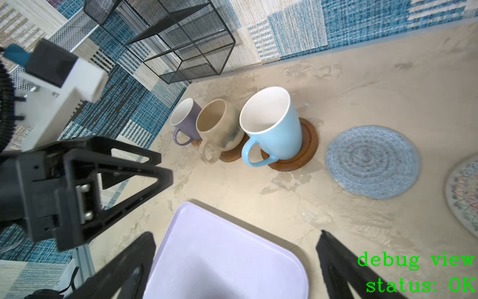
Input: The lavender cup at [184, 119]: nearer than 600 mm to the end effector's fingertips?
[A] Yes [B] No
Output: A
